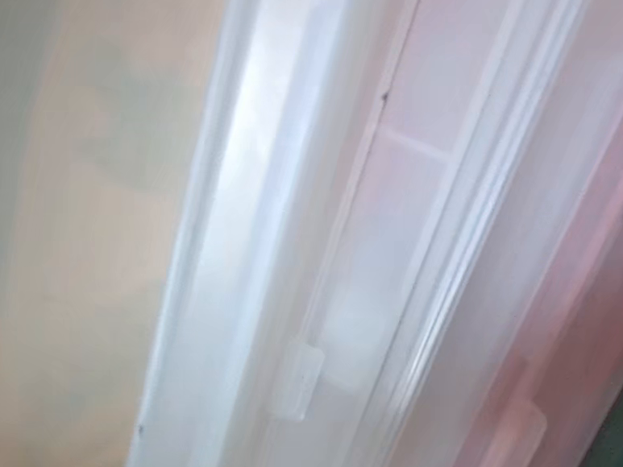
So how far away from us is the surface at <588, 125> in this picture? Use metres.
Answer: 0.097 m
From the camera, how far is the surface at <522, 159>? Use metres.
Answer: 0.103 m
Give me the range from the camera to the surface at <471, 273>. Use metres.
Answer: 0.110 m
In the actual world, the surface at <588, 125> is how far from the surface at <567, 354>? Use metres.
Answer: 0.042 m
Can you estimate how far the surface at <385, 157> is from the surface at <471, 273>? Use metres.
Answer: 0.029 m
